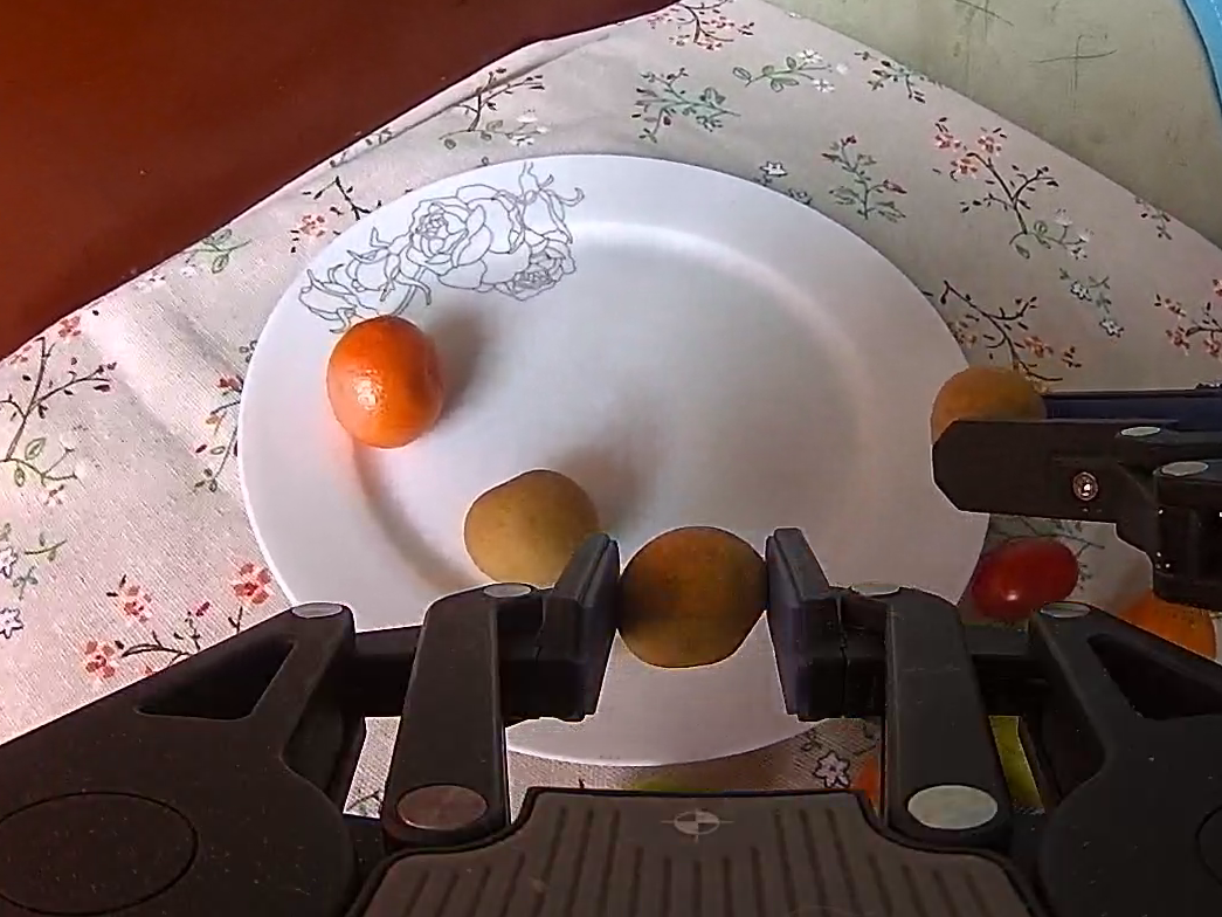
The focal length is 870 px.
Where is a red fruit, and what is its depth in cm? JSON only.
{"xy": [1020, 577], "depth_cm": 20.6}
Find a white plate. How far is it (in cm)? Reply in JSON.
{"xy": [669, 333], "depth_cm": 26.1}
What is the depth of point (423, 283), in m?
0.255
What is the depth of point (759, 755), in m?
0.180
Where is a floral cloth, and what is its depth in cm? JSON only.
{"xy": [45, 539], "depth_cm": 17.9}
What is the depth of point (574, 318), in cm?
25.9
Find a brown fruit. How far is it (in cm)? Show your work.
Position in the image: (695, 587)
Edges: (692, 528), (692, 666)
Size in the image = 666 − 528 = 138 px
Physical size ≈ 2.4 cm
Distance from the camera = focal length × physical size / size in the image = 870 × 2.4 / 138 = 15.1 cm
